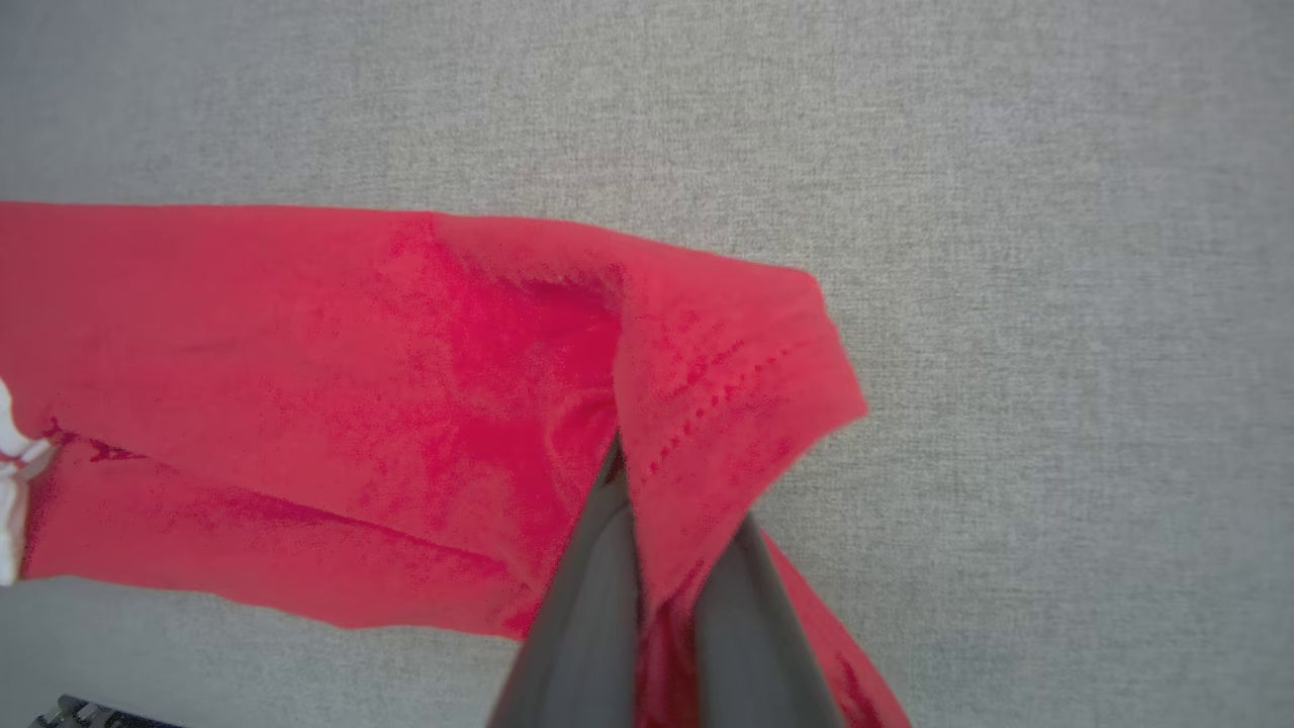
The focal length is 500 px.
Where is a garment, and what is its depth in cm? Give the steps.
Pixel: (303, 355)
Edges: (364, 627), (452, 215)
Size in the image = sqrt((452 - 364)^2 + (627 - 215)^2) = 421 px
Actual size: about 13.8 cm
Distance from the camera = focal length * actual size / size in the image = 500 * 13.8 / 421 = 16.4 cm
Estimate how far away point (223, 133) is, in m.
0.18
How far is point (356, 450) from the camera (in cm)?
16.1
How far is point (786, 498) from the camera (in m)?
0.15
